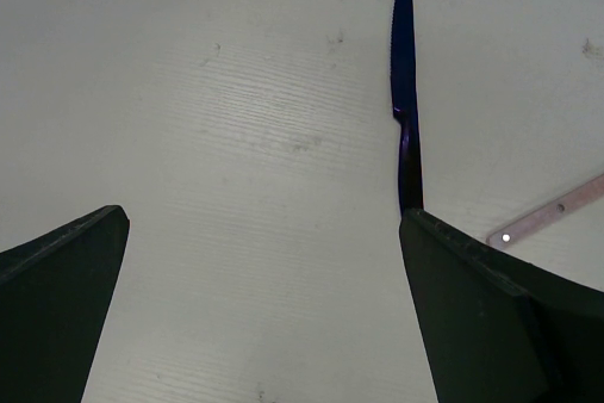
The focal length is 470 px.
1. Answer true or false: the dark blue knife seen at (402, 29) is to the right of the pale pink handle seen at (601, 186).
False
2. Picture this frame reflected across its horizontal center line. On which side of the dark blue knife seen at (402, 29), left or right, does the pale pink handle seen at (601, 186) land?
Right
